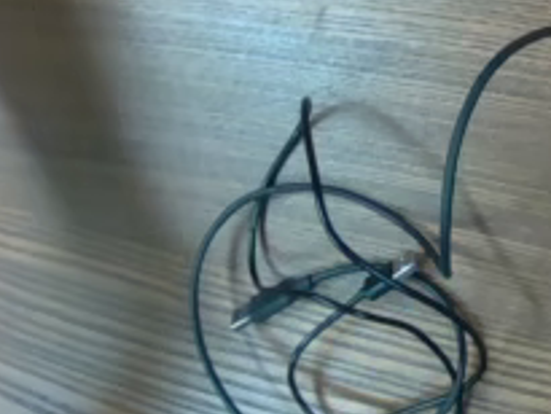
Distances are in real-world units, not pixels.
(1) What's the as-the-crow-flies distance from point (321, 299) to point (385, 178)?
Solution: 6.9cm
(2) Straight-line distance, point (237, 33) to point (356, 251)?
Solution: 12.4cm
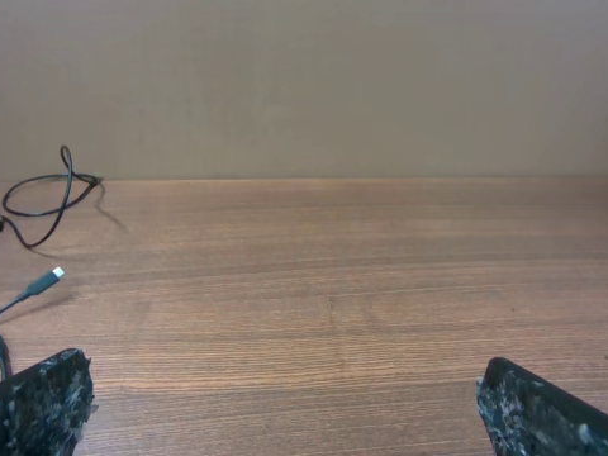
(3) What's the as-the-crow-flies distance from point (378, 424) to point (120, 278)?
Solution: 27.3cm
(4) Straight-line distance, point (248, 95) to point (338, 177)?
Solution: 18.3cm
